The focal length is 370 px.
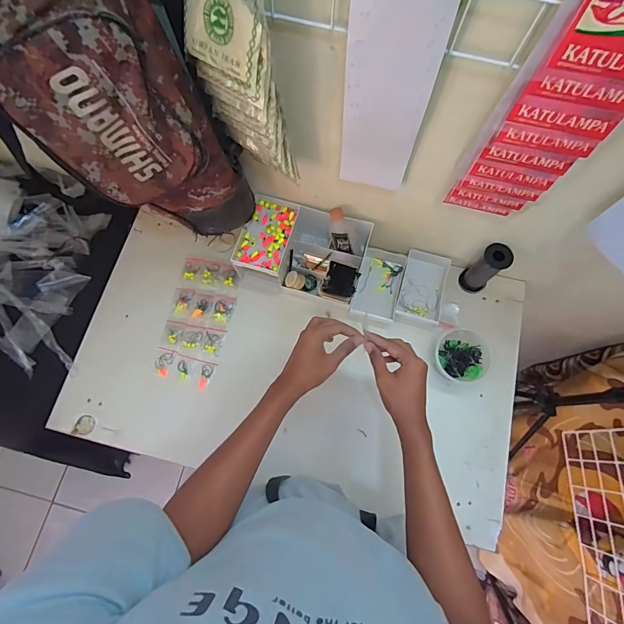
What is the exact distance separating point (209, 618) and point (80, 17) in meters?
0.45

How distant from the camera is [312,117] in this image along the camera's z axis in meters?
0.52

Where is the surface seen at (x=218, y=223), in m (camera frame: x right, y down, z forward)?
(-0.158, -0.150, 0.629)

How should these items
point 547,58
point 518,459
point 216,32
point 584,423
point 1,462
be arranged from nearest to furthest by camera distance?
1. point 547,58
2. point 216,32
3. point 584,423
4. point 518,459
5. point 1,462

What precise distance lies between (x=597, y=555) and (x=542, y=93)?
2.999 ft

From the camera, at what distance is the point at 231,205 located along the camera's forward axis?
0.60 metres

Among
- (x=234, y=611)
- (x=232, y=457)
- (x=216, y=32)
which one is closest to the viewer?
(x=234, y=611)

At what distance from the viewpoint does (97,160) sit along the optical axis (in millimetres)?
418

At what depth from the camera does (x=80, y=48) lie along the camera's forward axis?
1.050 ft

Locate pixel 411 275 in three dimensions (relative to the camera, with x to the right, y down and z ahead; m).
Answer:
(0.199, -0.073, 0.746)

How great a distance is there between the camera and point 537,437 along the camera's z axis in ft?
3.67

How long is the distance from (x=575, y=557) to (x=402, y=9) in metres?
1.10

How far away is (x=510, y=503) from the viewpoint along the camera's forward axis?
111.4 centimetres

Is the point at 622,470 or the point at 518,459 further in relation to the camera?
the point at 518,459

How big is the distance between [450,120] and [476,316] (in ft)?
1.31

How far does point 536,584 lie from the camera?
3.212 ft

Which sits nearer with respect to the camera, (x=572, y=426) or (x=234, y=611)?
(x=234, y=611)

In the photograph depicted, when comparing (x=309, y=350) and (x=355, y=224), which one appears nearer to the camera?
(x=309, y=350)

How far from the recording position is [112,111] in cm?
38.0

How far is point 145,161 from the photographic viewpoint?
1.455 feet

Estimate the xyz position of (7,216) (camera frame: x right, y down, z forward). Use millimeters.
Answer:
(-633, -198, 774)

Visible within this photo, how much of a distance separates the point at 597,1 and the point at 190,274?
66.8cm

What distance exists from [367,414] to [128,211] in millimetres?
631
